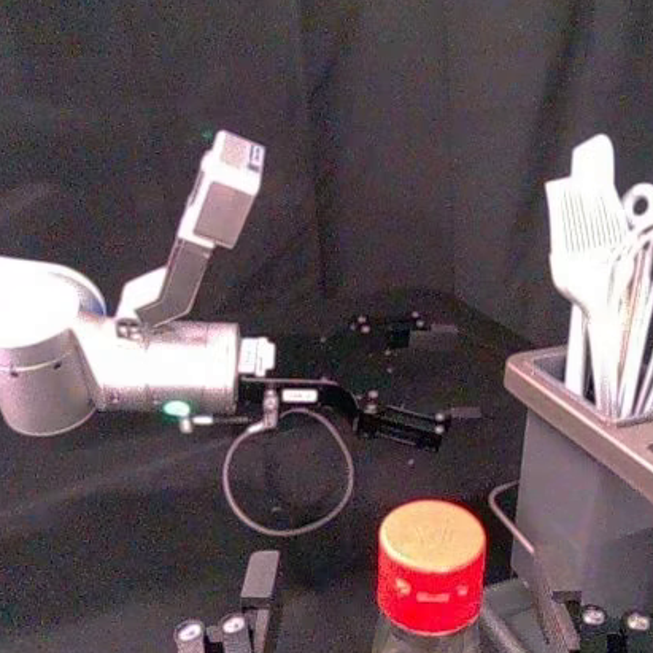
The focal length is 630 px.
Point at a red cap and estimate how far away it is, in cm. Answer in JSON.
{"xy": [431, 539], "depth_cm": 16.6}
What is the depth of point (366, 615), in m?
0.356
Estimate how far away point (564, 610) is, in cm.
13.2
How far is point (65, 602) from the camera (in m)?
0.367
